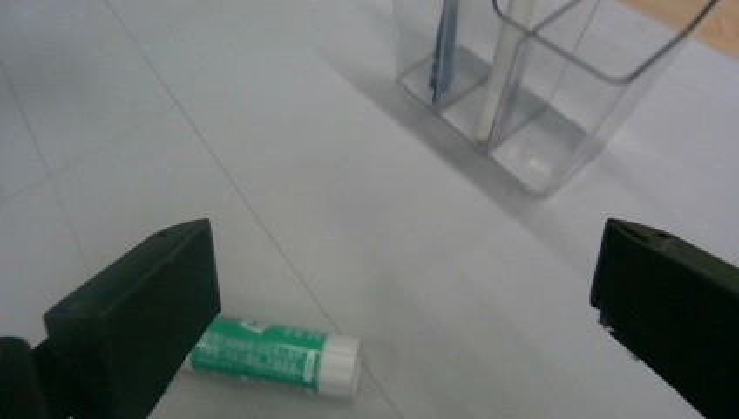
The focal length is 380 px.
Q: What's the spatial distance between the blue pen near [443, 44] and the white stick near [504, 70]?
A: about 4.0 cm
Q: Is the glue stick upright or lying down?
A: Lying on its side
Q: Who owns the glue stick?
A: I can't tell from the photo who owns it.
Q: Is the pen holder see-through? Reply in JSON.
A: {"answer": "yes"}
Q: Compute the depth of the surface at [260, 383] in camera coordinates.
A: about 17.4 cm
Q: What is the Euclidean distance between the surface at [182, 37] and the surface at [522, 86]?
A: about 26.4 cm
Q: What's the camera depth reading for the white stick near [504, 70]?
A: about 16.7 cm
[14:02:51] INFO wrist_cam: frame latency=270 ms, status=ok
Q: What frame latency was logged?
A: 270 ms
